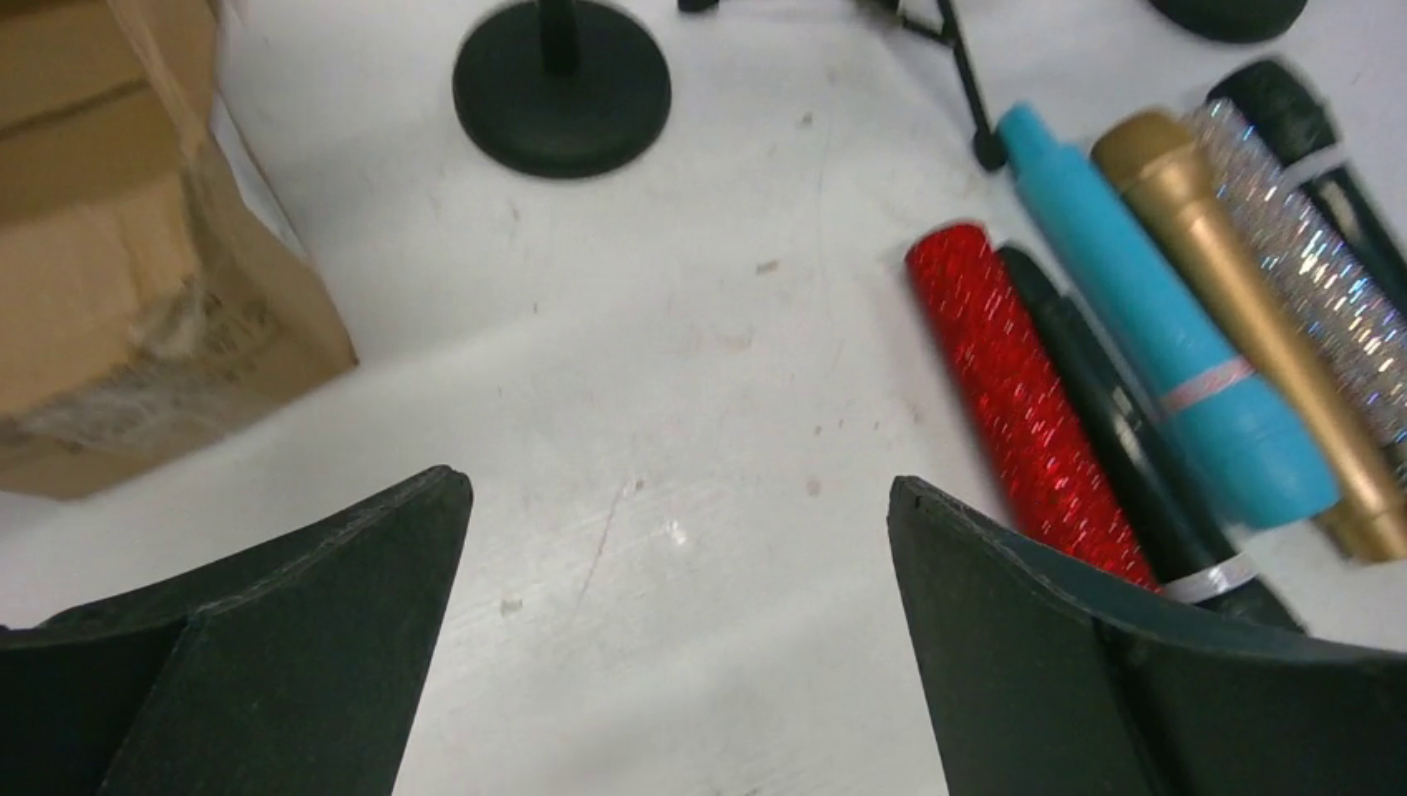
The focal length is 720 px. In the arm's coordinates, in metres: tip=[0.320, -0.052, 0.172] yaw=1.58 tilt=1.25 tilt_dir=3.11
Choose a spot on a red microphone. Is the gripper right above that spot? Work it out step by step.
Red microphone: pixel (1062, 501)
Spot straight below the gripper: (649, 583)
Error right in the image ≈ 0.164 m
Error up in the image ≈ 0.030 m
Image right, in the arm's axes = (cos(yaw), sin(yaw)) = (cos(1.58), sin(1.58)) = (-0.009, 1.000)
Image up, in the arm's axes = (-sin(yaw), cos(yaw)) = (-1.000, -0.009)
Move = error right · image right + error up · image up = 0.164 · (-0.009, 1.000) + 0.030 · (-1.000, -0.009) = (-0.031, 0.164) m
Target = tip + move = (0.320, -0.052) + (-0.031, 0.164) = (0.289, 0.112) m
Distance to move = √((-0.031)² + 0.164²) = 0.167 m
Lined up (within 0.02 m)? 0.167 ≥ 0.02, so no
